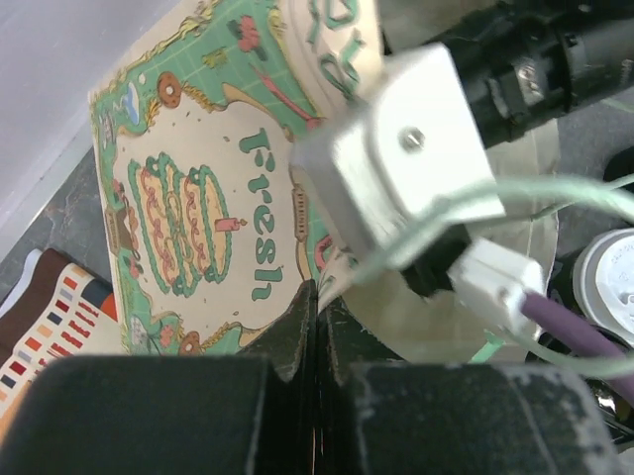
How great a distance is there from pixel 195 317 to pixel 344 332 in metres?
0.171

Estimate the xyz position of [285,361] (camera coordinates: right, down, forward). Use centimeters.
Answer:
(-0.7, 2.4, 7.6)

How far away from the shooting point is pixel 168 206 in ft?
0.802

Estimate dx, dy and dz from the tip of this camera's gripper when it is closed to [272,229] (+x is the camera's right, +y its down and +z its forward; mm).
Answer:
(-23, -23, 42)

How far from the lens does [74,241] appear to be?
1.262 feet

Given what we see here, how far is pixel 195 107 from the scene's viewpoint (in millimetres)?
208

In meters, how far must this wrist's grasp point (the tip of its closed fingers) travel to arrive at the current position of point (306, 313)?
0.041

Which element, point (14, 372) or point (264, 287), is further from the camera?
point (14, 372)

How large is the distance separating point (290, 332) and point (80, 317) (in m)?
0.360

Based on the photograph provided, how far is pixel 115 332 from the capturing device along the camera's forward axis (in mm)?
366

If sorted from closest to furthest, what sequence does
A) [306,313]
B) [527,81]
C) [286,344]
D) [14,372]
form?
[286,344] → [306,313] → [527,81] → [14,372]

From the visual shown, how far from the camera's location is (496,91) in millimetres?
151

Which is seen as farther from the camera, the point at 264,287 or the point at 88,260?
the point at 88,260

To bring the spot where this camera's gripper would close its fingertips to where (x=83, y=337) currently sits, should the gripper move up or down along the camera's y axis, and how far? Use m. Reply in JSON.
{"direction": "down", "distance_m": 0.076}

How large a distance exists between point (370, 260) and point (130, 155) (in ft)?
0.710

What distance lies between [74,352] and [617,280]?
1.538ft

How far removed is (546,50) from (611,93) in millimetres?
36

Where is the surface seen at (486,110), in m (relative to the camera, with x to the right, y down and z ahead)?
(0.065, -0.051, 0.153)

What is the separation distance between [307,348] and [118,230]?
0.841 feet

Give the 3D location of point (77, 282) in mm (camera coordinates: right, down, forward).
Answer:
(-232, 41, 364)

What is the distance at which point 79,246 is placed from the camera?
384 mm

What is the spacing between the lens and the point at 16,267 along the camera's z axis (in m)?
0.380

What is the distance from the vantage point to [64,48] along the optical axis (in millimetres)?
352

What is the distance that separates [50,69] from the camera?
1.150 ft

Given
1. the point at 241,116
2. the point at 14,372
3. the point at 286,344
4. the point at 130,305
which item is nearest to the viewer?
the point at 286,344

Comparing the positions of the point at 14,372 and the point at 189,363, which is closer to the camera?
the point at 189,363

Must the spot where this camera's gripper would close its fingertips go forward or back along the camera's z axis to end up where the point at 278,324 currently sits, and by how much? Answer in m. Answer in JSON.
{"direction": "back", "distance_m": 0.049}
